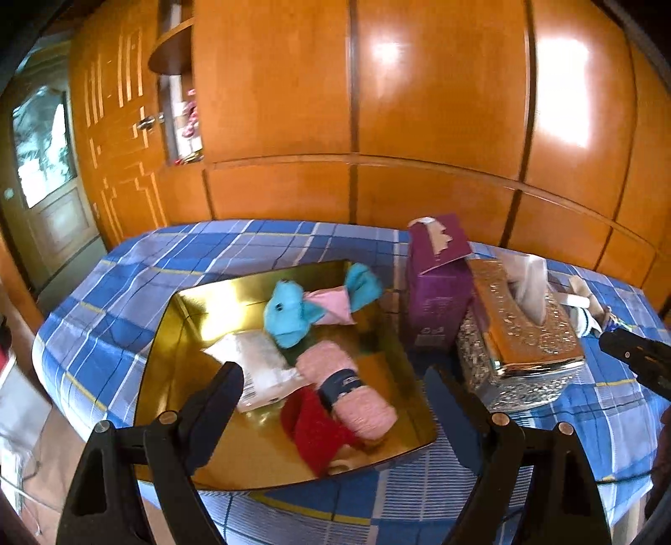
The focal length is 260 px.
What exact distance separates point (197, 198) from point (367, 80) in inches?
20.99

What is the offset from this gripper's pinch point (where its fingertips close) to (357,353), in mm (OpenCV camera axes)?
(30, 38, 173)

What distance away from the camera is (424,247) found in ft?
0.823

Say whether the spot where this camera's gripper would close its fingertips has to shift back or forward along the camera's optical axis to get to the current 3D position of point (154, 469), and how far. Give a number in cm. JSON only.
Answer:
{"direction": "back", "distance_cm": 8.8}

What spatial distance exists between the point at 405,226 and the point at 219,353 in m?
0.475

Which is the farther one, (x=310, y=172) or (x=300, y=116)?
(x=310, y=172)

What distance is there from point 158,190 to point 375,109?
114.9 cm

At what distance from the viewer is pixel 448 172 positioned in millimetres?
465

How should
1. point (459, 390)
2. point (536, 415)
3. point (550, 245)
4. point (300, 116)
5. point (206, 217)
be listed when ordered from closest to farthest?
point (459, 390) → point (536, 415) → point (300, 116) → point (550, 245) → point (206, 217)

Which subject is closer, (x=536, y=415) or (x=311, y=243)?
(x=536, y=415)

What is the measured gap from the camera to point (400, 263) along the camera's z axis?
44.6 centimetres

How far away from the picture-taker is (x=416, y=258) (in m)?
0.255

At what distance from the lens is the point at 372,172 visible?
1.653 feet

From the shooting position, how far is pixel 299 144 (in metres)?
0.488

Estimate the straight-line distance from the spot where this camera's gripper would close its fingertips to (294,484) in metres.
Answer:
0.110

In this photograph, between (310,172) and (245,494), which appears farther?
(310,172)

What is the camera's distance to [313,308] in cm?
28.7

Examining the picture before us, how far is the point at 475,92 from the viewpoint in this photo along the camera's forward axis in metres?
0.335

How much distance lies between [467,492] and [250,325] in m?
0.334

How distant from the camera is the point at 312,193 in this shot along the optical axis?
55.9 cm

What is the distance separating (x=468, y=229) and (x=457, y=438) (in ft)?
1.876

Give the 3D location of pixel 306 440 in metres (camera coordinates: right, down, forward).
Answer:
(-0.023, 0.126, 0.193)

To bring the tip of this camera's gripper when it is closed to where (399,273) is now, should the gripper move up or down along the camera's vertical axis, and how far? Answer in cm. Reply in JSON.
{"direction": "up", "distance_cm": 6.6}

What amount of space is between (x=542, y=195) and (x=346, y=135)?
476 mm

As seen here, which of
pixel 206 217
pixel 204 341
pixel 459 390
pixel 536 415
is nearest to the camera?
pixel 459 390

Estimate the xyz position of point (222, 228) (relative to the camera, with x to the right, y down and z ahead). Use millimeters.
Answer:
(-275, -159, 589)

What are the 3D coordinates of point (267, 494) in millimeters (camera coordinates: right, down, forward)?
(-60, 182, 175)
